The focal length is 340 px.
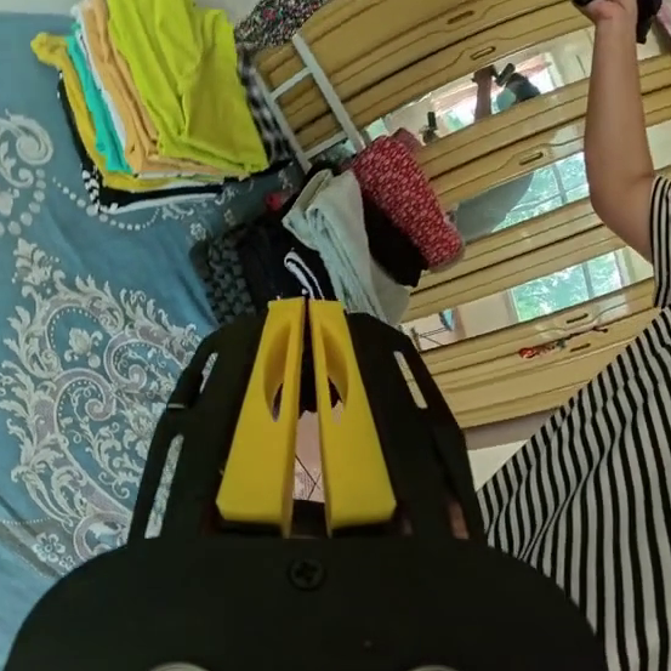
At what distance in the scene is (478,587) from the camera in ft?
0.157

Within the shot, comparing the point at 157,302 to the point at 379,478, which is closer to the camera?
the point at 379,478

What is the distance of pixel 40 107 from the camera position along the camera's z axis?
41.1cm

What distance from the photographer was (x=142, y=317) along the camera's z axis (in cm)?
70.8

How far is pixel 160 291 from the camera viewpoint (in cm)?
73.7

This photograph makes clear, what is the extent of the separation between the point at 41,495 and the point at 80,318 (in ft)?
1.210

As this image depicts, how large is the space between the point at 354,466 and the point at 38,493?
0.718 metres

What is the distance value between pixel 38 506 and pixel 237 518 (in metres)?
0.707

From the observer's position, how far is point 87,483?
0.538m

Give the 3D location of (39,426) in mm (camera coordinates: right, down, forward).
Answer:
(-552, 182, 477)

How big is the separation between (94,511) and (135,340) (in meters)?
0.391

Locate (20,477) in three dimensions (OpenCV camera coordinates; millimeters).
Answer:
(-565, 272, 420)

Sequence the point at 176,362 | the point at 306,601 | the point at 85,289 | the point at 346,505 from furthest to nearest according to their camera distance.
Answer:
1. the point at 176,362
2. the point at 85,289
3. the point at 346,505
4. the point at 306,601

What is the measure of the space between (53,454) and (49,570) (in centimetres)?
24.0

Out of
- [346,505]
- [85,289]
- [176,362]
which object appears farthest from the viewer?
[176,362]

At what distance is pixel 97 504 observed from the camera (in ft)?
1.782

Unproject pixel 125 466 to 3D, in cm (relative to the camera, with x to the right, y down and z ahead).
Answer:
(-44.7, 29.1, 62.0)

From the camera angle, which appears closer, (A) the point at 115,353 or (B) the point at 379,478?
(B) the point at 379,478

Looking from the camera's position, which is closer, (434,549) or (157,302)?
(434,549)

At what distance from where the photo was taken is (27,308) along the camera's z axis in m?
0.481

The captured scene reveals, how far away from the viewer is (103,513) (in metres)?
0.549

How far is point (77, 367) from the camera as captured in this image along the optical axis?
56.8cm

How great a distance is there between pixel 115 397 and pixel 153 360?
0.428ft
